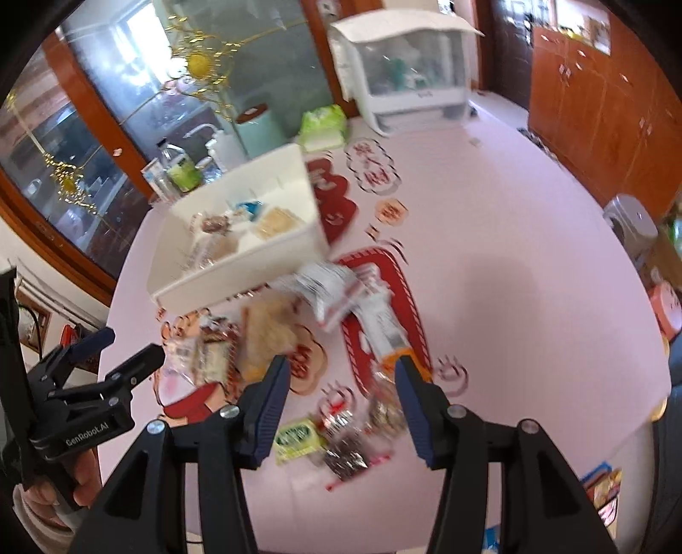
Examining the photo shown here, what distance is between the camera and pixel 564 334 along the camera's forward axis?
24.1 cm

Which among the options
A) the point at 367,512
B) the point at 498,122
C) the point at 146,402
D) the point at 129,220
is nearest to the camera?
the point at 367,512

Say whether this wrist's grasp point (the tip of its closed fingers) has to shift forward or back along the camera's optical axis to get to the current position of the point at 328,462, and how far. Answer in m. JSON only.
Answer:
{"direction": "forward", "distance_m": 0.108}

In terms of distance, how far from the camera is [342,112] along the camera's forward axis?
0.538m

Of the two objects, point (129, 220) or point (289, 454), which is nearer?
point (289, 454)

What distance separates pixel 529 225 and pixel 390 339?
0.294m

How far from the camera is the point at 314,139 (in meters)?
0.526

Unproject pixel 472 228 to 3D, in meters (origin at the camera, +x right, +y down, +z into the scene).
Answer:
(0.196, -0.098, 0.350)

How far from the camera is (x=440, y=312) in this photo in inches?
11.99

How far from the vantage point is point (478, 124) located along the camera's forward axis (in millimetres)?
484

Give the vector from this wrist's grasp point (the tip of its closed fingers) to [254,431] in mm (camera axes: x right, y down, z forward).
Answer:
(-29, 7, -59)

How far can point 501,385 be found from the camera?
0.242 m

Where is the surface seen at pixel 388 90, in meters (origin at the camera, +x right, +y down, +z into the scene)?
(0.096, -0.419, 0.411)

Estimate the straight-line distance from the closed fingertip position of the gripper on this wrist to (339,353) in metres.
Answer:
0.186

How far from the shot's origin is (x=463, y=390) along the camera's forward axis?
0.254 m

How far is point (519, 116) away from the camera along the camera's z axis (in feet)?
5.236

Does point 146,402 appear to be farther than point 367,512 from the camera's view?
Yes

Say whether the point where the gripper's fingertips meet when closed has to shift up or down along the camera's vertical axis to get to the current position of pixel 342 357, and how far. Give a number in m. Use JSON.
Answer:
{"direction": "down", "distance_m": 0.041}

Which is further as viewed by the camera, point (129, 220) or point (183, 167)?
point (129, 220)

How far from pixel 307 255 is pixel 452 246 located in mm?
206

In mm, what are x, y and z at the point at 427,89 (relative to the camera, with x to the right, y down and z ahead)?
(178, -426, 398)

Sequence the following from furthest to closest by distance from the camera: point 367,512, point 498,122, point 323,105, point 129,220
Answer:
point 129,220
point 323,105
point 498,122
point 367,512

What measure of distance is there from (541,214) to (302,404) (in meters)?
0.469

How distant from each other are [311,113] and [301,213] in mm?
319

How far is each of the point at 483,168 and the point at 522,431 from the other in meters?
0.499

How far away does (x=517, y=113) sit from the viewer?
1634mm

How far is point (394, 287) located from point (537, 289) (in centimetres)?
20.3
